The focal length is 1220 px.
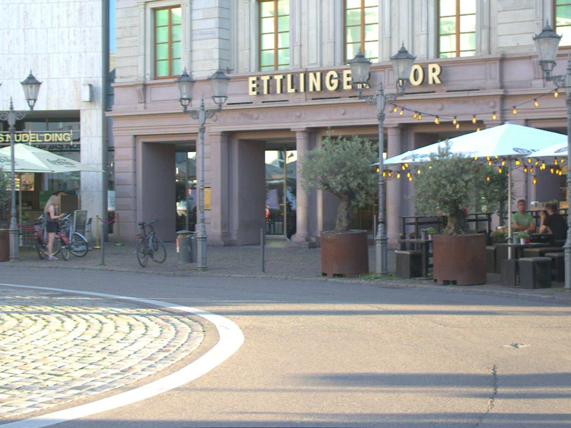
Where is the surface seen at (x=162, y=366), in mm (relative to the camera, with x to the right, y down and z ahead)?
(-1057, 1301, 10468)

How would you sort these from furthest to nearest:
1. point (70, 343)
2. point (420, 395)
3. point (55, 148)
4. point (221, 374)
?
point (55, 148)
point (70, 343)
point (221, 374)
point (420, 395)

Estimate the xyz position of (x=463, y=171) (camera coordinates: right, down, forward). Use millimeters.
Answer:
(3164, -757, 21751)

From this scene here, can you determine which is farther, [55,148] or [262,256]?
[55,148]

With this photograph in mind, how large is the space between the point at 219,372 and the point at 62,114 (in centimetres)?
3222

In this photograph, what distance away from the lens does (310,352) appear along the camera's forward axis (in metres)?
11.7

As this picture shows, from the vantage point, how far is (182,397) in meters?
8.91

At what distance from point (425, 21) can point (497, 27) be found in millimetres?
2118

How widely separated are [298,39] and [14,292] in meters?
18.2

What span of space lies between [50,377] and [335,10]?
25.7 metres

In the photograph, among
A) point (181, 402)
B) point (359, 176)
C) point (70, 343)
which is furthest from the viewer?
point (359, 176)

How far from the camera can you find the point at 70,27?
38.7 m

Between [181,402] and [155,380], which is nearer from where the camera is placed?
[181,402]

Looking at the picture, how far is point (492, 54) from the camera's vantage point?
30710mm

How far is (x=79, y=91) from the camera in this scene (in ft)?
127

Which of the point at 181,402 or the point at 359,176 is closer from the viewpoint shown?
the point at 181,402

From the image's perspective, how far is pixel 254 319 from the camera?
48.7 feet

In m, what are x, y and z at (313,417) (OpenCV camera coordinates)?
(0.19, 1.36, 8.26)

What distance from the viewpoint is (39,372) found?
10.0 metres

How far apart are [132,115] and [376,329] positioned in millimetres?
24942

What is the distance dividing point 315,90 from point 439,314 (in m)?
18.6

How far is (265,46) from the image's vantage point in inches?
1404

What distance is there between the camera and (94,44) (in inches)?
1518
